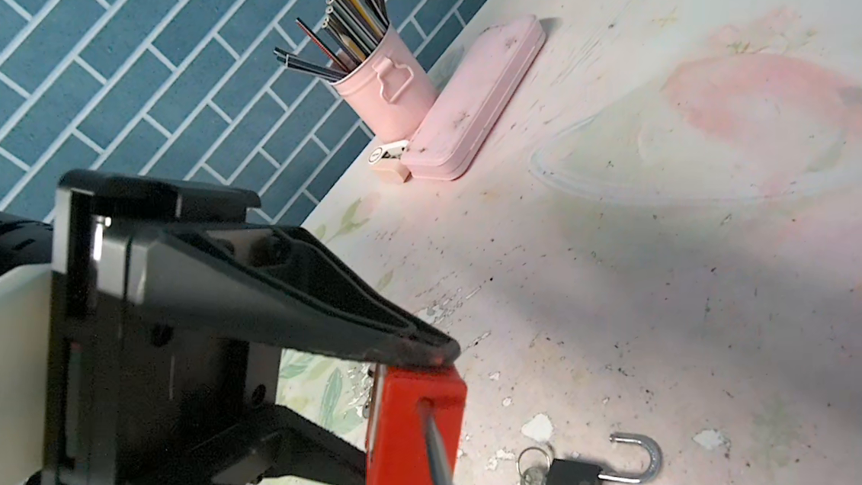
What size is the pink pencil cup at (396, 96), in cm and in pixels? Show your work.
Actual span ≈ 8.8 cm
Edge pixels: (365, 59), (419, 123)
Span in the image = √((419 − 365)² + (123 − 59)²) = 84 px
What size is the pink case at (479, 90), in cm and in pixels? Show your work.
Actual span ≈ 20.8 cm
Edge pixels: (422, 178), (530, 15)
Span in the image = √((530 − 422)² + (178 − 15)²) = 196 px
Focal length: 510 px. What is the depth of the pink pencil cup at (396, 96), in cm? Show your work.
Depth = focal length × actual span ÷ span in the image = 510 × 8.8 ÷ 84 = 53.4 cm
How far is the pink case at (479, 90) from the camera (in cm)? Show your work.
Depth = focal length × actual span ÷ span in the image = 510 × 20.8 ÷ 196 = 54.1 cm
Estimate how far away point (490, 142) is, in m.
0.538
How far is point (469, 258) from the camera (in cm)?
46.0
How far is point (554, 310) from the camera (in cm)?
37.5
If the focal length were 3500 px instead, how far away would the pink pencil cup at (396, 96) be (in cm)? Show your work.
Depth = focal length × actual span ÷ span in the image = 3500 × 8.8 ÷ 84 = 366.7 cm
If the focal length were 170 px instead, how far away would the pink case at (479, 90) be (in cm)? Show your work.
Depth = focal length × actual span ÷ span in the image = 170 × 20.8 ÷ 196 = 18.0 cm
